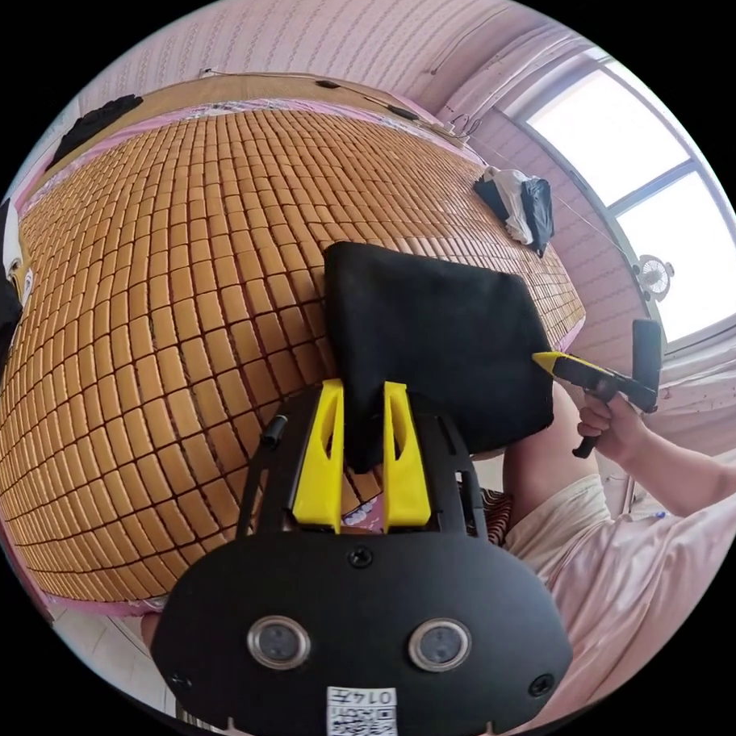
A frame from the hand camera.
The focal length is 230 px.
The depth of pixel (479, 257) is 420 millimetres.
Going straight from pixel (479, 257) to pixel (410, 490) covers 502 millimetres.
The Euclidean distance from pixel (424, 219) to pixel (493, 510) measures 549 millimetres.
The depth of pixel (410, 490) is 67 millimetres.
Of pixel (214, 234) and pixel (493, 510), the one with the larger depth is pixel (493, 510).
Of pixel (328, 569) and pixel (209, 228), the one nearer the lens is pixel (328, 569).
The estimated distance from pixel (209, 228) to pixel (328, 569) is 337 millimetres.
